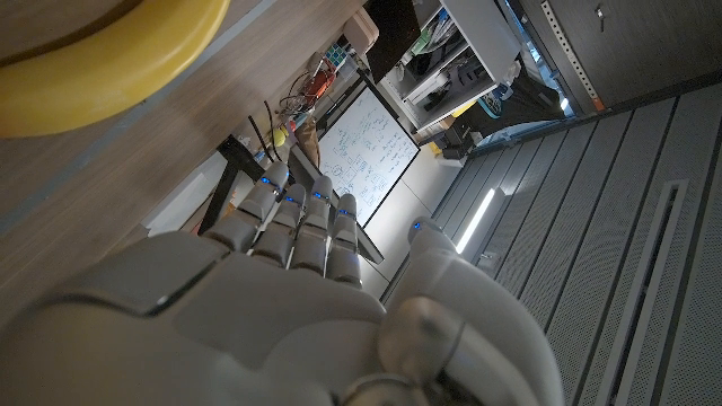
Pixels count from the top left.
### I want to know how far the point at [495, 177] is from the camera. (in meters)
The point at [495, 177] sits about 2.52m away.

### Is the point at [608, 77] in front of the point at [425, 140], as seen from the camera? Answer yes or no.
Yes.

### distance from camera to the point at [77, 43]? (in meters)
Estimated at 0.15m.

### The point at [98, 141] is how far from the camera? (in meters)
Looks like 0.23m.

